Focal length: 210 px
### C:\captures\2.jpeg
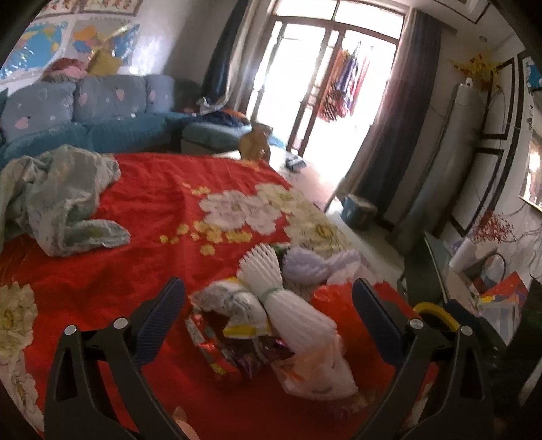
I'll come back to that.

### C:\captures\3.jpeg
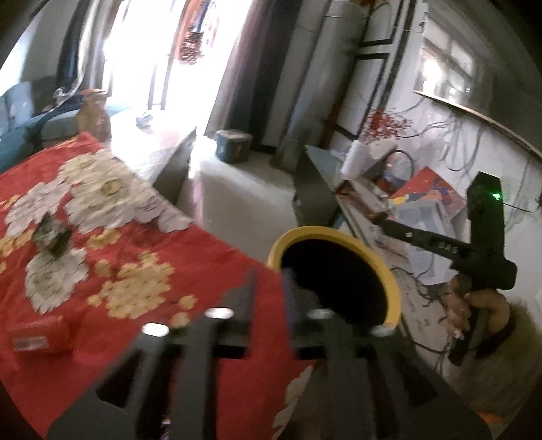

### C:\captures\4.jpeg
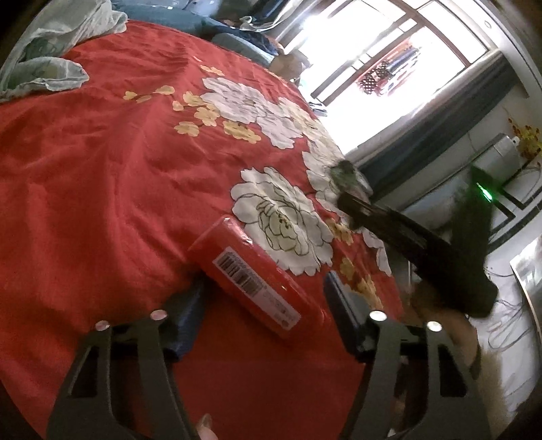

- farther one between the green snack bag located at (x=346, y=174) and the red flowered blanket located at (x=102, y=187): the green snack bag
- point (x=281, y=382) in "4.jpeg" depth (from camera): 4 in
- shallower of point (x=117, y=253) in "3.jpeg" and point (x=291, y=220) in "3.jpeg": point (x=117, y=253) in "3.jpeg"
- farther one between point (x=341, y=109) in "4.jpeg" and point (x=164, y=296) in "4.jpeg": point (x=341, y=109) in "4.jpeg"
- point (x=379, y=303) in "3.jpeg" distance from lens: 14 in
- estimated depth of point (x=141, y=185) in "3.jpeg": 11 in
